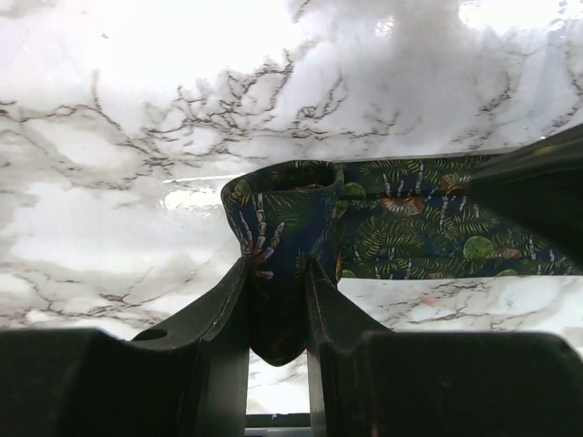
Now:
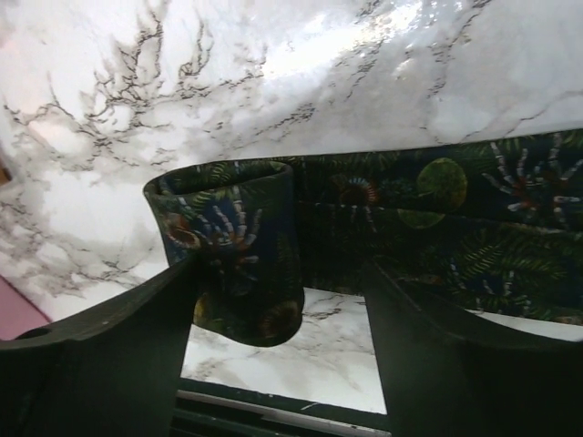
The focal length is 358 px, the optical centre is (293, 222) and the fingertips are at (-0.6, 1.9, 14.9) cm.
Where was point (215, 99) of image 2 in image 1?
[330, 145]
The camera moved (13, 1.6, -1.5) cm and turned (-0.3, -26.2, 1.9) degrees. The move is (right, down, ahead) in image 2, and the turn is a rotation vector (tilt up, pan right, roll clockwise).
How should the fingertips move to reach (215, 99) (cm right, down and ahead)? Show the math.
Same point in image 1: (330, 145)
Lens distortion: small
Without the rotation = (330, 145) rotated by (0.3, 26.2, -1.9) degrees = (514, 125)
Shift in x = 514 - 215 = 299 px
Pixels from centre = 514 - 293 = 221 px
Depth = (focal length × move right - pixels from centre × move ahead) / shift = (358 × 13 - 221 × (-1.5)) / 299 = (4654 - (-331.5)) / 299 = 4985.5 / 299 = 16.7 cm
Right of the camera = (x - centre x) × depth / focal length = (215 - 293) × 16.7 / 358 = -3.6 cm
Down from the camera = (y - centre y) × depth / focal length = (99 - 222) × 16.7 / 358 = -5.7 cm
Offset = (right, down, depth) - fingertips = (-3.6, -5.7, 16.7) - (-0.6, 1.9, 14.9) = (-3.0, -7.6, 1.8) cm
Would the fingertips close on that exact spot? no
